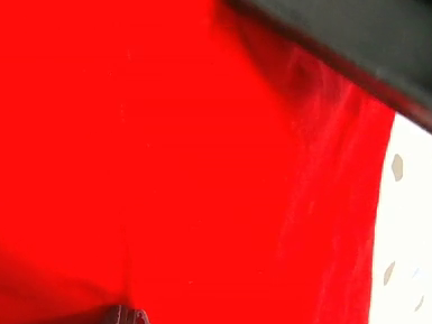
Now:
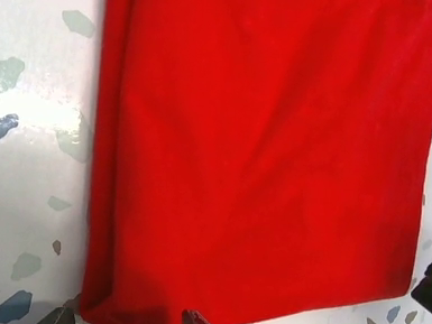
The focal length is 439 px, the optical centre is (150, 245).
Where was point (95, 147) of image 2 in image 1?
out of view
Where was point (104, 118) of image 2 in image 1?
out of view
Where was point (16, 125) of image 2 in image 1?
out of view
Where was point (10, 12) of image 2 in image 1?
out of view
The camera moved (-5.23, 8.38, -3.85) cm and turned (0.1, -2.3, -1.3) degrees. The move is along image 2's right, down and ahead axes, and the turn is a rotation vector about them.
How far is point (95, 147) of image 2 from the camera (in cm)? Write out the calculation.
In image 1: out of view, so can't triangulate
Depth by eye ≈ 15.0 cm
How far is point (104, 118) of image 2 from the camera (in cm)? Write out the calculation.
In image 1: out of view, so can't triangulate
Depth by eye ≈ 14.8 cm
